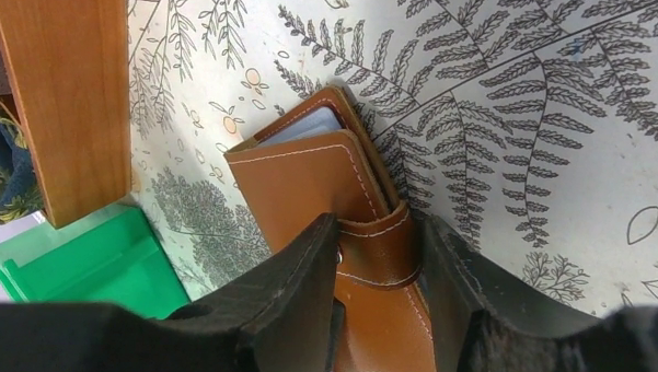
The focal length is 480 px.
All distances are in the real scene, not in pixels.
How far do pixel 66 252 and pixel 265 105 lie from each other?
19.7 centimetres

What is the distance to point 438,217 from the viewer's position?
135 mm

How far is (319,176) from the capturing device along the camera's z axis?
15.3 cm

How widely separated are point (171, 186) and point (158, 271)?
0.088m

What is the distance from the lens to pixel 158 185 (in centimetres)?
29.4

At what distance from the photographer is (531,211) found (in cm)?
12.1

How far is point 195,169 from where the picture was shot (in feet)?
0.815

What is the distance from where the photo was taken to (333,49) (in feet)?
0.467

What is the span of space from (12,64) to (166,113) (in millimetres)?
63

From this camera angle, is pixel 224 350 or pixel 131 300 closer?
pixel 224 350

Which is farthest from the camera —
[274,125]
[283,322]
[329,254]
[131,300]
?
[131,300]

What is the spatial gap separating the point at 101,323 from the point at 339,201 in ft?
0.385

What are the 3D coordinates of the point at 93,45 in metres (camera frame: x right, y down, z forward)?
(-0.104, -0.063, 0.220)

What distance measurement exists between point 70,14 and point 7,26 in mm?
23

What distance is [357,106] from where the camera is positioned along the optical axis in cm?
14.7

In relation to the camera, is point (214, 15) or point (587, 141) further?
point (214, 15)

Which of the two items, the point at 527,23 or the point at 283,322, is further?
the point at 527,23

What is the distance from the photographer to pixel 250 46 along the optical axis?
169 millimetres

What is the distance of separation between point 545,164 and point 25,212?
283mm

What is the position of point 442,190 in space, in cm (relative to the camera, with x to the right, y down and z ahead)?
(3.4, 0.1, 13.9)

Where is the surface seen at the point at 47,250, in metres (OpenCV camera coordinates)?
(-0.168, 0.038, 0.307)

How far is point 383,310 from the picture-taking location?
166mm

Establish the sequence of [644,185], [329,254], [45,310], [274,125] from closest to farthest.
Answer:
[45,310], [644,185], [329,254], [274,125]
